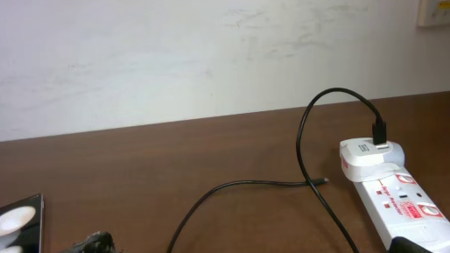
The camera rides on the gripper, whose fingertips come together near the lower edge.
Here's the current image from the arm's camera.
- how much further does the gripper need to advance to be level with the phone
Reply in plain English.
- It's 0.197 m.
- how far left-right is the phone relative to the hand
Reply in plain English.
- 0.307 m left, approximately.
